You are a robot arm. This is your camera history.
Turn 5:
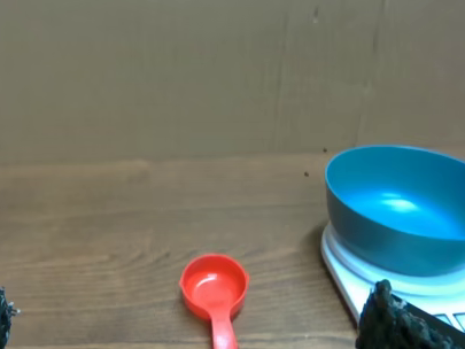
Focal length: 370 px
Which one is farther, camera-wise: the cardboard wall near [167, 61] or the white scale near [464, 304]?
cardboard wall
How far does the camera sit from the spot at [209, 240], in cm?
46.2
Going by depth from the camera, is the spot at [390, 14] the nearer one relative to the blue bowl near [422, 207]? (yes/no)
No
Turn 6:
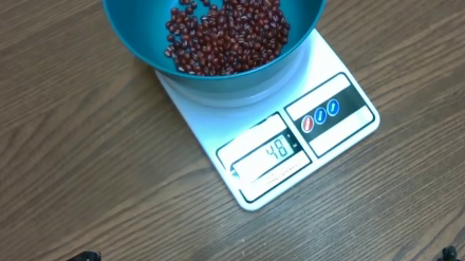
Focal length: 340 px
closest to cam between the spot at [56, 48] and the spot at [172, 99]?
spot at [172, 99]
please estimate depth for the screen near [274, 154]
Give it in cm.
30.4
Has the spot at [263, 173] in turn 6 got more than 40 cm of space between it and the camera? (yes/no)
No
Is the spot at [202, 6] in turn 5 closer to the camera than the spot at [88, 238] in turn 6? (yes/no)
No
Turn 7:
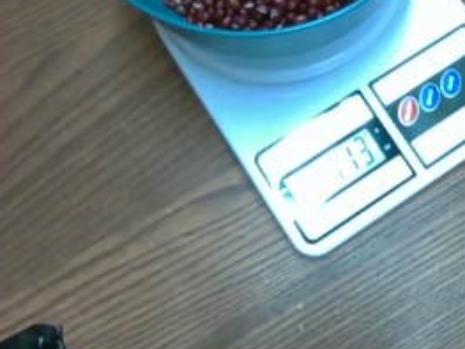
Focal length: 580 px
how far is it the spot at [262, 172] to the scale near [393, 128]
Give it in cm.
7.4
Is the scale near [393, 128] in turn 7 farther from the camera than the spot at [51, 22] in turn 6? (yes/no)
No
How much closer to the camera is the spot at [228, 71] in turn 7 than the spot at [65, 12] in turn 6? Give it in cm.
9.1
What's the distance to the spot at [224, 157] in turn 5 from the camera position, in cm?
65.7
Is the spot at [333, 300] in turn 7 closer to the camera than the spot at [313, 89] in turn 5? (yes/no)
Yes
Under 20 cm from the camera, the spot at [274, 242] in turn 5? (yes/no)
No
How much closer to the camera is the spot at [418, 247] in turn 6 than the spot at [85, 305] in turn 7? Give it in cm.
4.8
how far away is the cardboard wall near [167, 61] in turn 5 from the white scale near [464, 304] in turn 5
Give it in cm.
47.9
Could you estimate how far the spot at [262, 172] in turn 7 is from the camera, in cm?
30.7
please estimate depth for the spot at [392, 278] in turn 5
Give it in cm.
36.5
